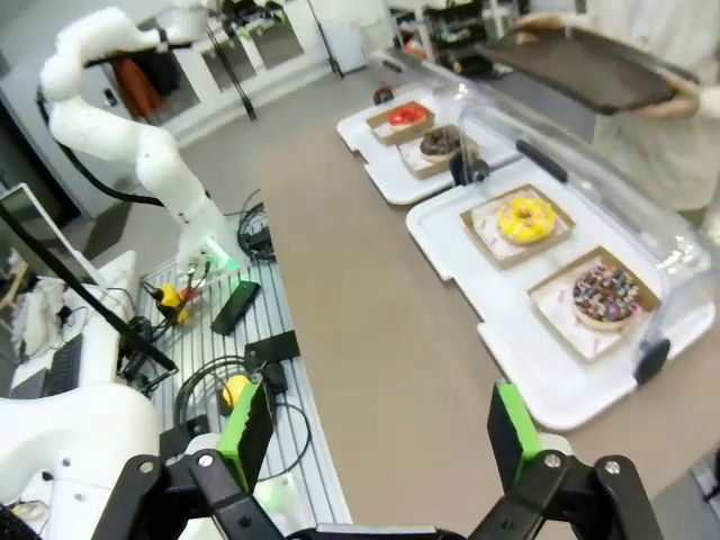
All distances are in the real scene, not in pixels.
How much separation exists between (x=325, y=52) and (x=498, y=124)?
13.141ft

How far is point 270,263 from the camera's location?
1.024 metres

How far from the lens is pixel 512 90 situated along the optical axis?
105.48 inches

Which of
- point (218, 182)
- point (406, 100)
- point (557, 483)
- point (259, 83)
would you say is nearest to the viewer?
point (557, 483)

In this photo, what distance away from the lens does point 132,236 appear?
3.078 m

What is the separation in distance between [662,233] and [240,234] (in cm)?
97.9

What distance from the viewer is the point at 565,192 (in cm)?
64.0

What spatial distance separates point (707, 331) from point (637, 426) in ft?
0.584

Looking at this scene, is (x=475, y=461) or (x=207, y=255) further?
(x=207, y=255)

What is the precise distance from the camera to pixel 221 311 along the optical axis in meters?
0.942

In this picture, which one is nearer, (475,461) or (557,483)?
(557,483)

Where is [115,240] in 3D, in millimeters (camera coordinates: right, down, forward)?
(-2181, -348, 3164)

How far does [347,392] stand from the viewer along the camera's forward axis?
544 mm

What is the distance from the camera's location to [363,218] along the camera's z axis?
2.562 ft

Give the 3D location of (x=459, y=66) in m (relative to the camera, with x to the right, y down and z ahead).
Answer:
(0.798, -1.715, 2.922)

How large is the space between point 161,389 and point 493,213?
32.00 inches

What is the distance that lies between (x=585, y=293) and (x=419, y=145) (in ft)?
1.733

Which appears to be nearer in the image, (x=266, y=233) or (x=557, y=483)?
(x=557, y=483)

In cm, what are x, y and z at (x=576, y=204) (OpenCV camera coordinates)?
(36.5, -12.7, 61.5)

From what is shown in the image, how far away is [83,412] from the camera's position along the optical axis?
0.305 metres

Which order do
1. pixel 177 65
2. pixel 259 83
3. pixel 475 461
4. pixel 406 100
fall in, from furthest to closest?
1. pixel 259 83
2. pixel 177 65
3. pixel 406 100
4. pixel 475 461

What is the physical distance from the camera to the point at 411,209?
2.452ft

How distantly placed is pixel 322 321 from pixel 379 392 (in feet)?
0.545
